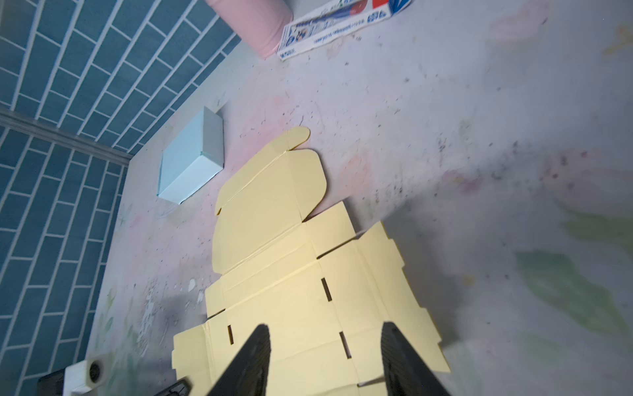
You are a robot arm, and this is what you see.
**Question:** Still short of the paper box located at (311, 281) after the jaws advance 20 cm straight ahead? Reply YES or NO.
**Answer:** NO

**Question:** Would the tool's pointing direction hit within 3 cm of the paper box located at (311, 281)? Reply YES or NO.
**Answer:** NO

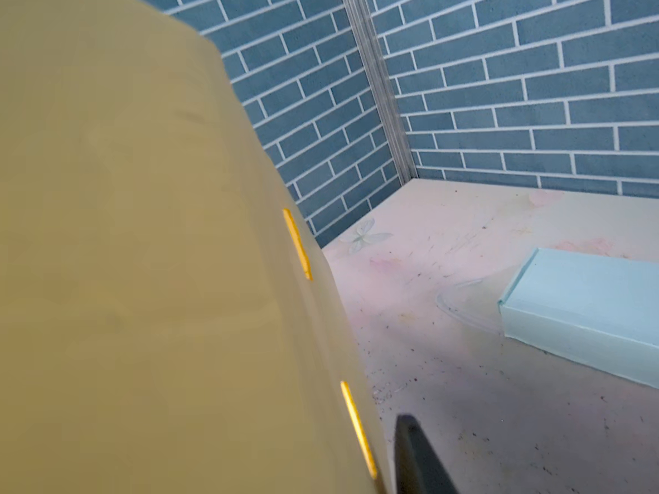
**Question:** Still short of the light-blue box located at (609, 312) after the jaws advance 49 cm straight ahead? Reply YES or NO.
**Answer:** NO

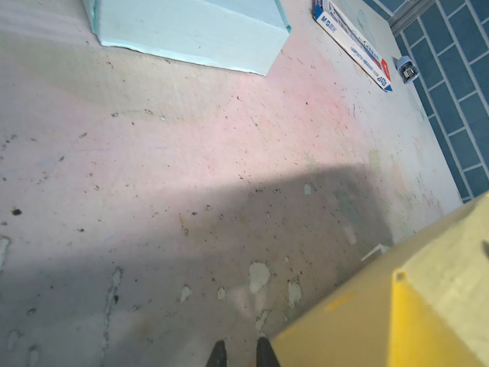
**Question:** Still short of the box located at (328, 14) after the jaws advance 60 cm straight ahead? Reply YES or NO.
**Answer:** NO

